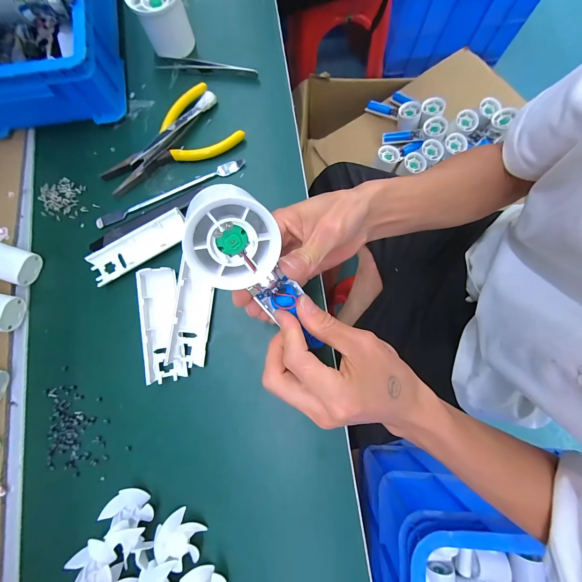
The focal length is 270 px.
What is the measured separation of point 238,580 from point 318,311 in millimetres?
236

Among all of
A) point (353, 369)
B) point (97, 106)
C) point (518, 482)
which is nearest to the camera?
point (353, 369)

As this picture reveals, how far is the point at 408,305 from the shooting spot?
45.9 cm

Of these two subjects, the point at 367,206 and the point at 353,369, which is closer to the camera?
the point at 353,369

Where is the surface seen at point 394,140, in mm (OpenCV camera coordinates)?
(283, -413, 751)

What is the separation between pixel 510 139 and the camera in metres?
0.295

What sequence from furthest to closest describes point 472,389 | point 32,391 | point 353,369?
point 472,389 > point 32,391 > point 353,369

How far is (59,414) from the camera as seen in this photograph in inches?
10.09

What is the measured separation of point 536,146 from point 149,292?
40.0 centimetres

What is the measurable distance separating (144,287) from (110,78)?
0.775ft

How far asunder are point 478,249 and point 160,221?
0.426 metres

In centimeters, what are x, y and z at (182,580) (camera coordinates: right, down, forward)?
(-8.7, 23.1, 21.9)

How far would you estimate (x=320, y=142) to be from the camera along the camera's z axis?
77.7 cm

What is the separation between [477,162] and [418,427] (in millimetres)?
288

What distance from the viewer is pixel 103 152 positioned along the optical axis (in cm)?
30.5

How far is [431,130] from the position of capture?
71.9 centimetres

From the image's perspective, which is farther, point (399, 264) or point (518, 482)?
point (399, 264)

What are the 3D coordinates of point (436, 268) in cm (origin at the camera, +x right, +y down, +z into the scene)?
(24.3, -3.8, 45.9)

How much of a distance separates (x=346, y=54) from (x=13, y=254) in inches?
54.00

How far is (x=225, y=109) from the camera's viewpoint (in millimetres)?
312

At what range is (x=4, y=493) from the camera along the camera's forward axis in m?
0.242

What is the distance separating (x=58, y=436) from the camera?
25.3 centimetres

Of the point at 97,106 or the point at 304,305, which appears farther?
the point at 97,106
